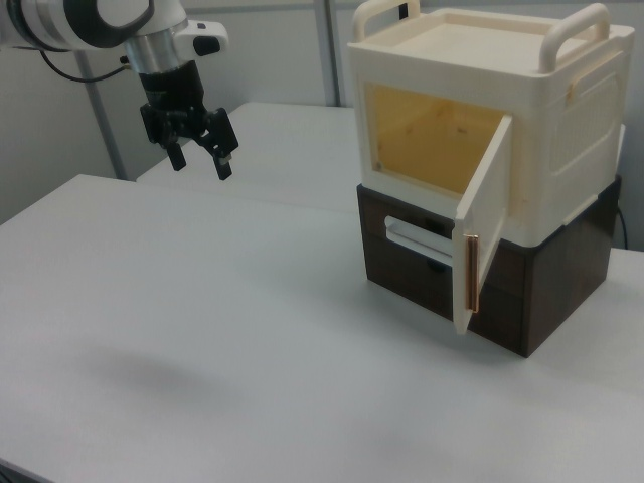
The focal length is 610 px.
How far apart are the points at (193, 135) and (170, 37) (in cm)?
13.5
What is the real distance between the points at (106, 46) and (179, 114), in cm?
16.4
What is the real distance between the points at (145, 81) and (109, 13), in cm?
13.8
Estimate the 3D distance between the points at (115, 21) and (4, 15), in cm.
13.3
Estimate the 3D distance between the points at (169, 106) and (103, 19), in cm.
16.3
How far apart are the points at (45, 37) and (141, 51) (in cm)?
11.1
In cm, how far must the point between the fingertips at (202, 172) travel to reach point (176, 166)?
4.5
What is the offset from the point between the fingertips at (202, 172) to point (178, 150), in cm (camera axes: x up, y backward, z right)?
3.4, -1.0, -3.8
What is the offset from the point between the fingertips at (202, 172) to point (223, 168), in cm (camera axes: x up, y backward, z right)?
0.1, 4.3, 3.8
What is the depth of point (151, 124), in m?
0.879
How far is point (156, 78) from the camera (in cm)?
78.5
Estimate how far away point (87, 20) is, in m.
0.647
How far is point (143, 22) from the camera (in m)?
0.710
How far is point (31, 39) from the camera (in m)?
0.701
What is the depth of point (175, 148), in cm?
90.6
